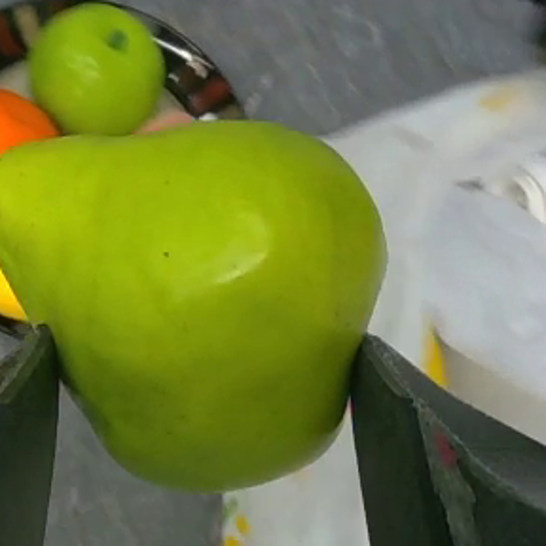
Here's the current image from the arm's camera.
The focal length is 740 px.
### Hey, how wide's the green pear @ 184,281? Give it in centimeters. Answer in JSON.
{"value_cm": 6.5}

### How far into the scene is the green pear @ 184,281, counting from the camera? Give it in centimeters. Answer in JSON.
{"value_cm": 12.1}

